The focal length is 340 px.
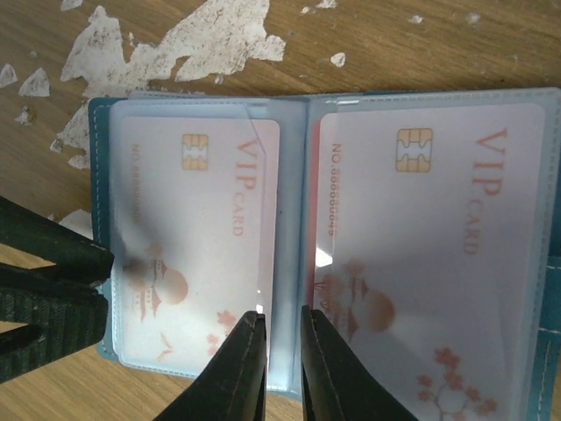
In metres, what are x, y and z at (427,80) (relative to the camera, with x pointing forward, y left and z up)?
(0.101, -0.043, 0.039)

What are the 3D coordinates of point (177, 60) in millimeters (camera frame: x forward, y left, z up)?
(124, 38, 55)

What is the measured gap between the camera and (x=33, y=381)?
162 mm

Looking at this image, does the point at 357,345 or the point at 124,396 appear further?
the point at 124,396

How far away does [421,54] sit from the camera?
10.1 centimetres

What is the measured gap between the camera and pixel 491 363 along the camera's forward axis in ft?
0.289

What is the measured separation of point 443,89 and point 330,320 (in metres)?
0.077

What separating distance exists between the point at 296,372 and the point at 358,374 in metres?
0.058

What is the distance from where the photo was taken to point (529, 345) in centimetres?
8.5

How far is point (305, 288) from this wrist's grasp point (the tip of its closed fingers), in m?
0.016

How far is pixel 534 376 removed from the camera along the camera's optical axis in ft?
0.298

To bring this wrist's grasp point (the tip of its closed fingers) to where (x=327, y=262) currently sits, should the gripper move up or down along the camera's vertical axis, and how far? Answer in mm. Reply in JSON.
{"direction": "up", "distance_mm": 18}

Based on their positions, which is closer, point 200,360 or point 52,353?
point 52,353

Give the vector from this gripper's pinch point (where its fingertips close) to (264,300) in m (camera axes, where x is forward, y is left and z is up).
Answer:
(0.015, 0.006, 0.004)

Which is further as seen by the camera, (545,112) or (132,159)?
(132,159)

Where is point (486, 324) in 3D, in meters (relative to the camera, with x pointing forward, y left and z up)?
(0.087, -0.053, -0.029)

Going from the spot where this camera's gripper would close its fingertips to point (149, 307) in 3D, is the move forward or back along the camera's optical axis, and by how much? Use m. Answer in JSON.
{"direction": "forward", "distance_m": 0.025}

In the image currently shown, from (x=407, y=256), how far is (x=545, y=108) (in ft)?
0.154

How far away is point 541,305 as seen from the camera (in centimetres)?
8.7

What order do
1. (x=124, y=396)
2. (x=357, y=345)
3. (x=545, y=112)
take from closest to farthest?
(x=545, y=112) < (x=357, y=345) < (x=124, y=396)

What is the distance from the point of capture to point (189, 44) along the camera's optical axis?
0.122 meters

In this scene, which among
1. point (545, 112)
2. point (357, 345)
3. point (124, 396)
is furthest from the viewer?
point (124, 396)

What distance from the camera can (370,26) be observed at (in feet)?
0.343

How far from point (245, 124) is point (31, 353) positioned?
8.5 cm

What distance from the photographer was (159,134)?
11.3 cm

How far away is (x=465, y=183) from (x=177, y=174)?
0.085 metres

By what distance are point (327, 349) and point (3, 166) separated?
0.548 ft
